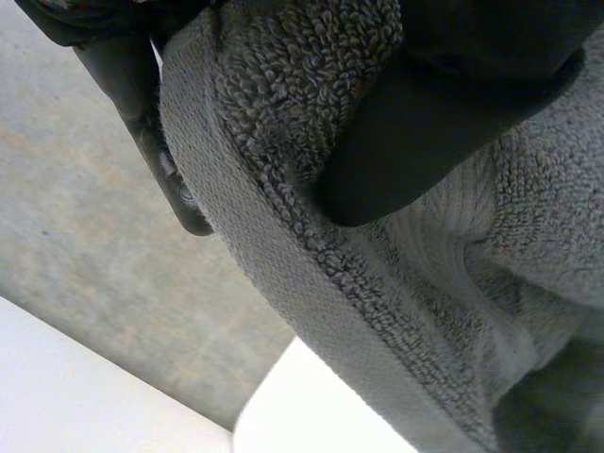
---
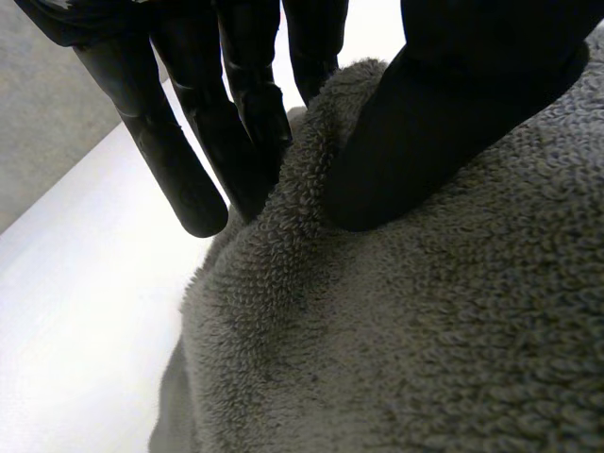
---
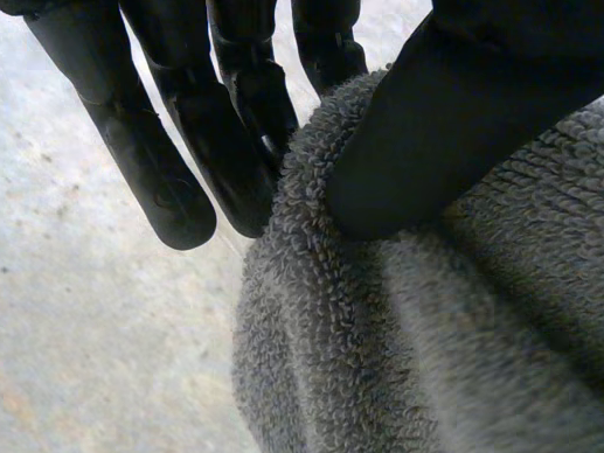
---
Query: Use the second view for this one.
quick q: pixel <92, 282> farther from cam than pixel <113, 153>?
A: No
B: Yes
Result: A
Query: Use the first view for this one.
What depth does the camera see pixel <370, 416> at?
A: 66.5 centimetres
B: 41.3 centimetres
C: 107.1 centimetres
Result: B
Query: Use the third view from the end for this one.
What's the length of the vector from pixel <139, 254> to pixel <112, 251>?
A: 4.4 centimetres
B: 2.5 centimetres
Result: A
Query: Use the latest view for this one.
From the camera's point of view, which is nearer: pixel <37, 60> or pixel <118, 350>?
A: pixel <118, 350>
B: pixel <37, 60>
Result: A
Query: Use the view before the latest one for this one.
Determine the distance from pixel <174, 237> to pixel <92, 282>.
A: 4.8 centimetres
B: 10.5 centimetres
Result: B
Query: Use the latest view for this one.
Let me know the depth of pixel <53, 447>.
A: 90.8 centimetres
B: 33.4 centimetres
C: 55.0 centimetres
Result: C
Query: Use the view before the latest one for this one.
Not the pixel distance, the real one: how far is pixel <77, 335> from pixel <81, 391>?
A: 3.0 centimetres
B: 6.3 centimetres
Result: B
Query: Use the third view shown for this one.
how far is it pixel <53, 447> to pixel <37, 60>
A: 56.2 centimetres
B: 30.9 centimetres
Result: A
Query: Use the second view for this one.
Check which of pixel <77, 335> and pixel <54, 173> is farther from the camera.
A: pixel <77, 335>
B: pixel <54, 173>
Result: B
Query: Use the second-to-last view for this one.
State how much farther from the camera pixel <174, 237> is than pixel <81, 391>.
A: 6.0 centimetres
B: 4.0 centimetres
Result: A
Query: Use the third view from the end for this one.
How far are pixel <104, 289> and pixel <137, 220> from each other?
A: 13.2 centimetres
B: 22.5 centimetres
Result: A
